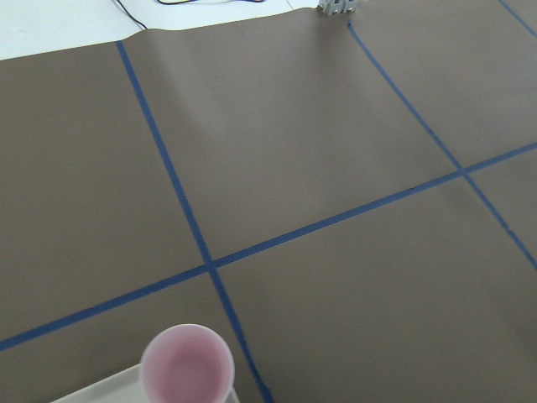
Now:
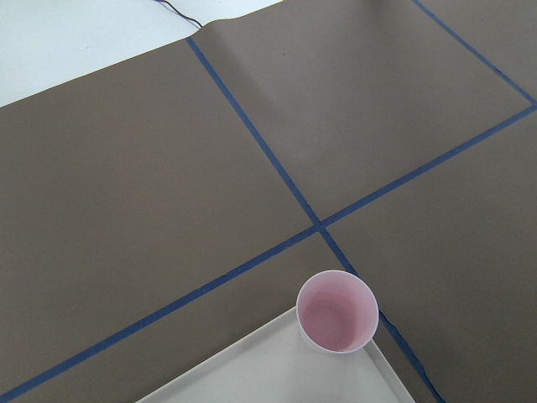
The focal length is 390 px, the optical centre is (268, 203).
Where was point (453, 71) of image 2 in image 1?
[385, 124]
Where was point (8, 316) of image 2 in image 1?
out of view
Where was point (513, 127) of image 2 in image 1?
[434, 191]
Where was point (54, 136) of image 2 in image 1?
out of view
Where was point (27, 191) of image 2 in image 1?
out of view
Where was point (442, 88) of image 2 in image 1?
[370, 139]
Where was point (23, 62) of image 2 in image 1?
out of view
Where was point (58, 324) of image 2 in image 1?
out of view
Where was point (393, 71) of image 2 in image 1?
[325, 114]
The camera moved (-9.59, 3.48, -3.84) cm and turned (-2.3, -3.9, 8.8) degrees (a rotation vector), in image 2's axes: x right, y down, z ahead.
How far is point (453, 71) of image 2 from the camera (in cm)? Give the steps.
Same point in image 1: (385, 124)
Lens distortion: small
Without the rotation = (385, 124) rotated by (2.3, 3.9, -8.8) degrees = (401, 86)
Disparity in x = 401 - 453 = -52 px
Pixels from centre = 401 - 268 = 133 px
Depth = (focal length · move right - pixels from centre · move ahead) / disparity = (390 · (-9.59) - 133 · (-3.84)) / (-52) = (-3740.1 - (-510.72)) / (-52) = -3229.38 / (-52) = 62.1 cm
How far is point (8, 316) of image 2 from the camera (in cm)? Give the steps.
Same point in image 1: out of view, so can't triangulate
Estimated depth ≈ 43.7 cm
